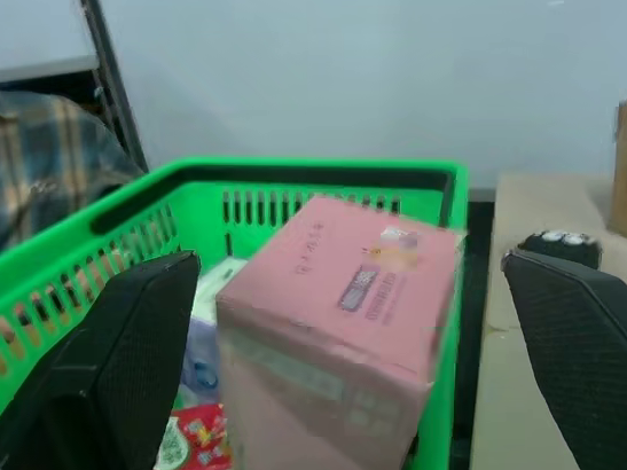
Question: How far from the camera would you say the long pink box at (337,338) is?
Answer: I'd estimate 123 mm.

Question: Guess how far pixel (34,376) is from the lens.
Answer: About 60 mm from the camera.

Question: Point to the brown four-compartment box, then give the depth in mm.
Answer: I don't see the brown four-compartment box anywhere in the frame.

